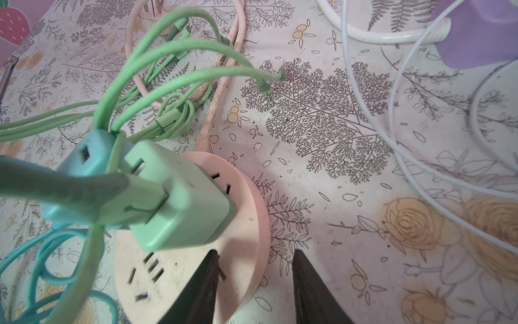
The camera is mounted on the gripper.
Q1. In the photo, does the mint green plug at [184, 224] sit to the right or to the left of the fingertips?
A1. left

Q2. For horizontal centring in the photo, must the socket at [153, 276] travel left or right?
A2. right

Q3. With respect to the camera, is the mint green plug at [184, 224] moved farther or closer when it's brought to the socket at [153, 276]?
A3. farther

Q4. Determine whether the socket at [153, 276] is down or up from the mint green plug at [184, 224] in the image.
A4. down

